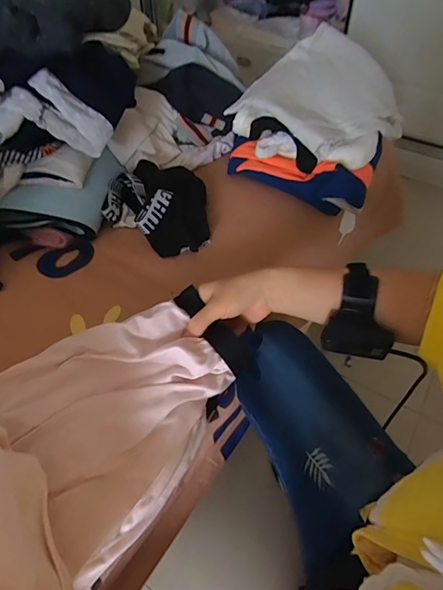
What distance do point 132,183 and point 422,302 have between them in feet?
1.46

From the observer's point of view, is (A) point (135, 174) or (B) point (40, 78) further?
(A) point (135, 174)

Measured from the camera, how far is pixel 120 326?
44.3cm

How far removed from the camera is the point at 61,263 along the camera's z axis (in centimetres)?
56.9

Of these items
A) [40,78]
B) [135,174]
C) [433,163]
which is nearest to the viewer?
[40,78]

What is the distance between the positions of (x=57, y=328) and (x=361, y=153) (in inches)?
21.26

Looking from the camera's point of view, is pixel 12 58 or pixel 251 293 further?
pixel 12 58

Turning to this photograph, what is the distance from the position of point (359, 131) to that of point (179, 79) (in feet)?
1.07

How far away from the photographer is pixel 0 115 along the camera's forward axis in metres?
0.53

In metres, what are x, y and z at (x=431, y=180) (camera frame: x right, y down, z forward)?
(0.763, -0.415, 1.464)

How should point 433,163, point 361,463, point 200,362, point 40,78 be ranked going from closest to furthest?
point 200,362 < point 361,463 < point 40,78 < point 433,163

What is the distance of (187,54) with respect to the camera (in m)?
0.73

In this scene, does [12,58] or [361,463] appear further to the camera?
[12,58]

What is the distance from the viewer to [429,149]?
58.86 inches

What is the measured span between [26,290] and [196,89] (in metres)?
0.46

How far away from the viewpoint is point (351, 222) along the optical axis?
2.393ft

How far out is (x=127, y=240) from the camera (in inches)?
23.35

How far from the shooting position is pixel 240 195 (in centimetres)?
64.2

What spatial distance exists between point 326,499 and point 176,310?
0.995 feet

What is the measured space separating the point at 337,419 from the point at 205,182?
16.09 inches

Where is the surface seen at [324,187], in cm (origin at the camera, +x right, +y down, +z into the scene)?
(17.0, -17.7, 66.0)

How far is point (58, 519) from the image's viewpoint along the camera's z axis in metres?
0.36

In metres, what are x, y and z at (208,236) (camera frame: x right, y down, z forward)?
(-0.020, -0.084, 0.583)
